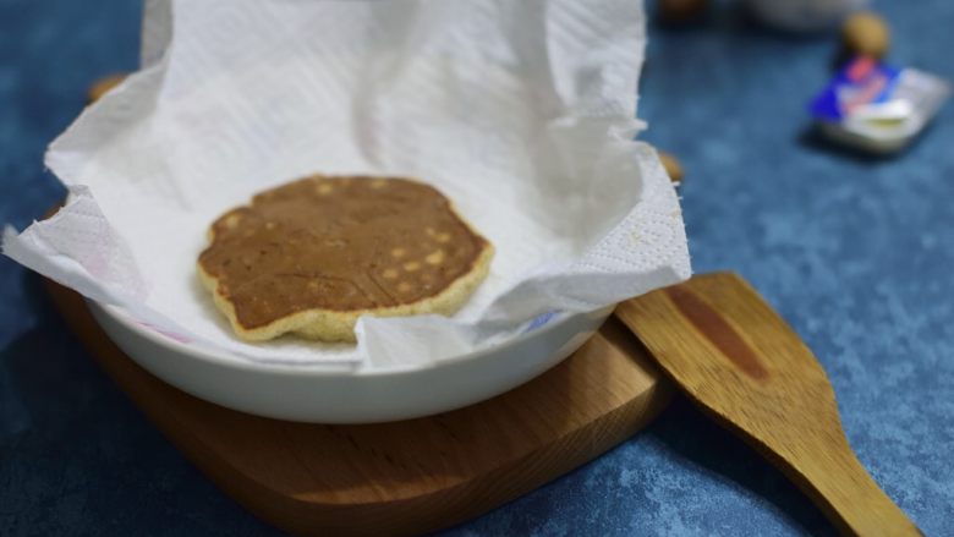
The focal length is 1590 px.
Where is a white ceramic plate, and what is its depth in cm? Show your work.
Location: (340, 382)
Edge pixels: (138, 363), (601, 323)
Size in the image = √((601 − 138)² + (363 − 323)²) = 465 px
True size ≈ 15.5 cm
Distance = focal length × true size ÷ size in the image = 1590 × 15.5 ÷ 465 = 53.0 cm
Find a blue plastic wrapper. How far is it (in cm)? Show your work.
Location: (878, 104)
Edge pixels: (811, 113), (949, 94)
Size in the image = √((949 − 811)² + (113 − 94)²) = 139 px
True size ≈ 6.7 cm
Distance = focal length × true size ÷ size in the image = 1590 × 6.7 ÷ 139 = 76.6 cm
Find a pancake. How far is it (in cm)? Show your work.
Location: (340, 256)
Edge pixels: (198, 270), (489, 244)
Size in the image = √((489 − 198)² + (270 − 244)²) = 292 px
True size ≈ 11.0 cm
Distance = focal length × true size ÷ size in the image = 1590 × 11.0 ÷ 292 = 59.9 cm
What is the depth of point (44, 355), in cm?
62.4
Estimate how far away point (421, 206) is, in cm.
63.5
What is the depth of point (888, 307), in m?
0.65
